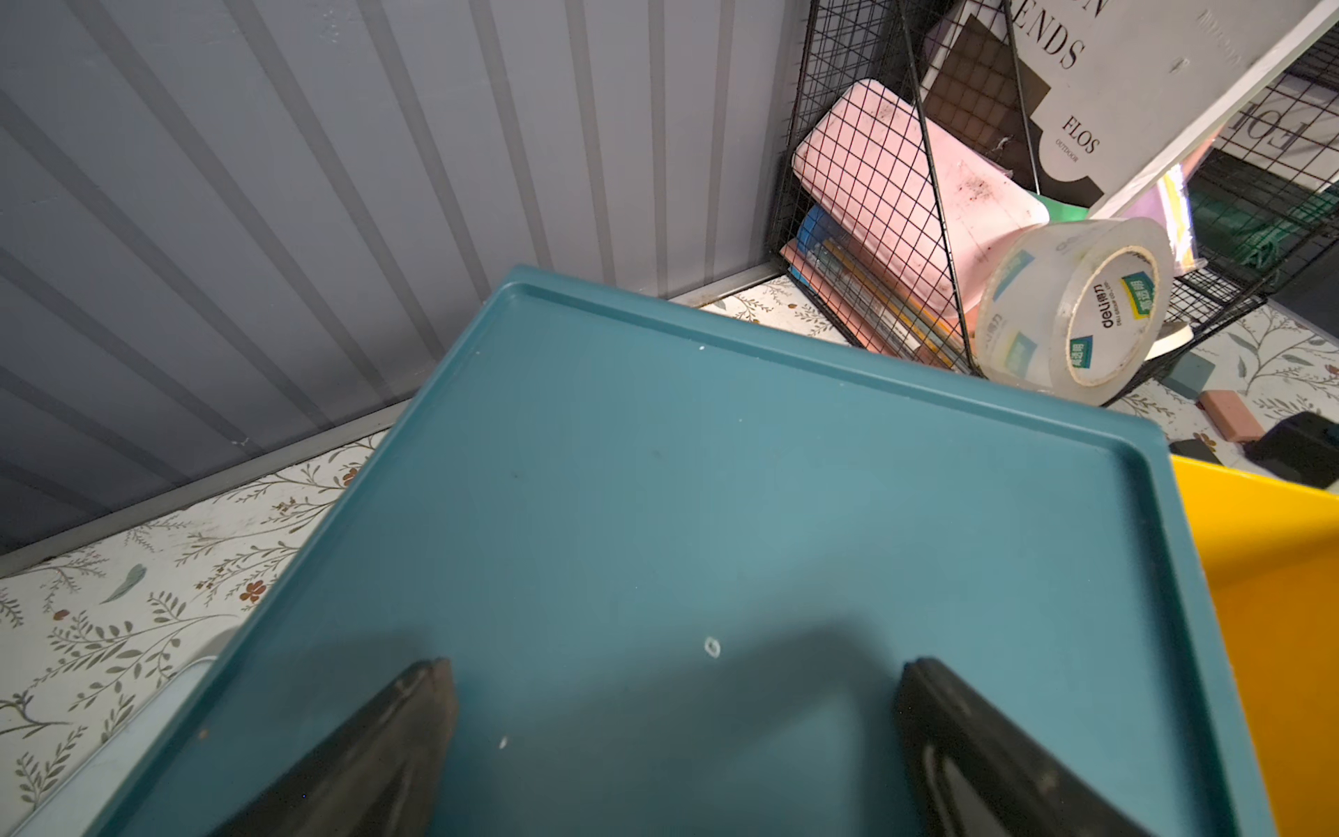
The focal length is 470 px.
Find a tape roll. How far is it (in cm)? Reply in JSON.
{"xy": [1076, 298], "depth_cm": 27.0}
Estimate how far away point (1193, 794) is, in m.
0.086
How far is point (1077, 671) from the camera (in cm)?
9.8
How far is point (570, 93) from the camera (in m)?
0.322
